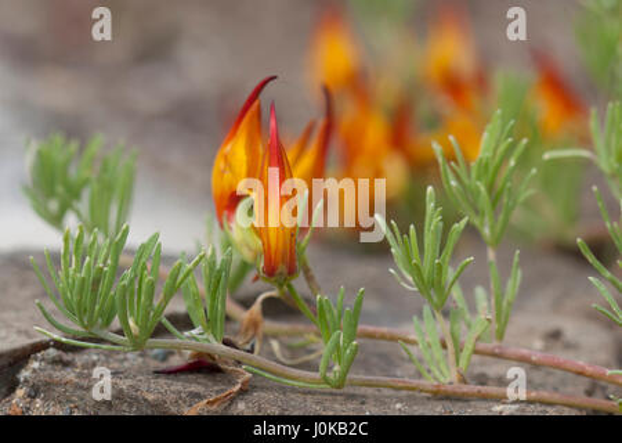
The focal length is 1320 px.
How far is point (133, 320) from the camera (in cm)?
17.6
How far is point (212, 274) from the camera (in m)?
0.179
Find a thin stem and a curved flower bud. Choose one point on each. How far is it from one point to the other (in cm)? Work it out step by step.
Thin stem: at (382, 381), depth ≈ 18.4 cm
Curved flower bud: at (272, 212), depth ≈ 17.9 cm
Gap across the image ≈ 2.8 cm
Depth gap = 18.4 - 17.9 = 0.5 cm
Total distance = √(gap across the image² + depth gap²) = √(2.8² + 0.5²) = 2.8 cm
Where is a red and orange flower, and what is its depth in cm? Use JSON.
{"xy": [261, 168], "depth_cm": 18.1}
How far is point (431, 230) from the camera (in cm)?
18.0
